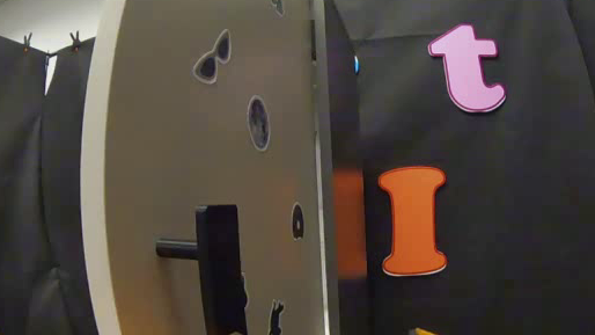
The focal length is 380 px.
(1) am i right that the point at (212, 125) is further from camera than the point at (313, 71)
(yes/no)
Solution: No
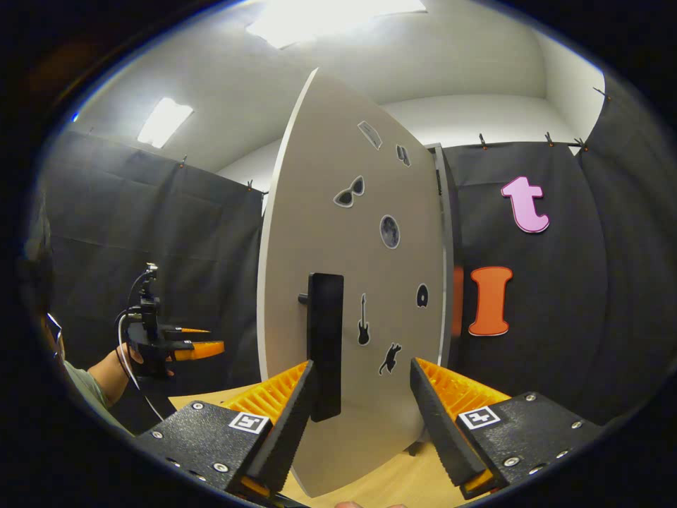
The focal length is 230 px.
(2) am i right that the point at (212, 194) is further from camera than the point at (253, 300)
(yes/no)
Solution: Yes
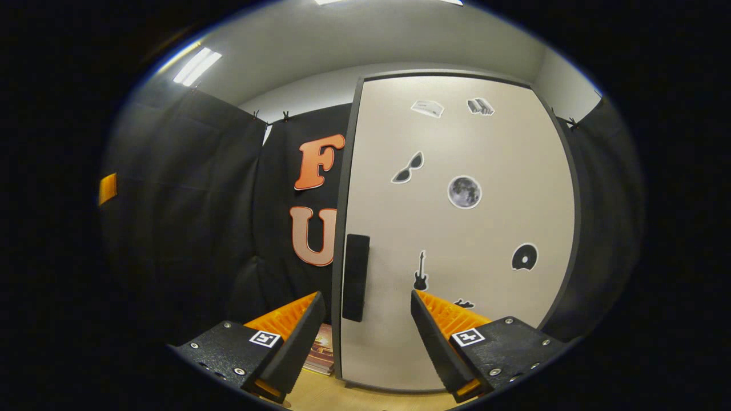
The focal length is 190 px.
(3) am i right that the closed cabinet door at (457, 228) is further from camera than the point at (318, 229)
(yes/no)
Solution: No
